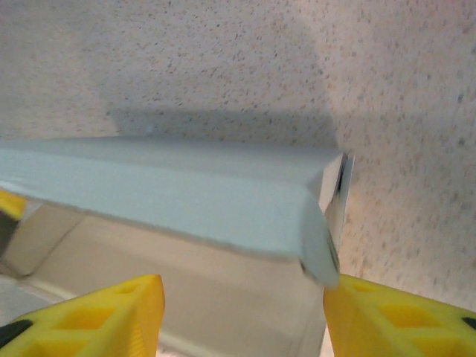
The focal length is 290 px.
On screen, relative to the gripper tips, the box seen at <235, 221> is higher.
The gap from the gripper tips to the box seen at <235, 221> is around 1.3 in.
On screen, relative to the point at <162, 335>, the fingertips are higher.
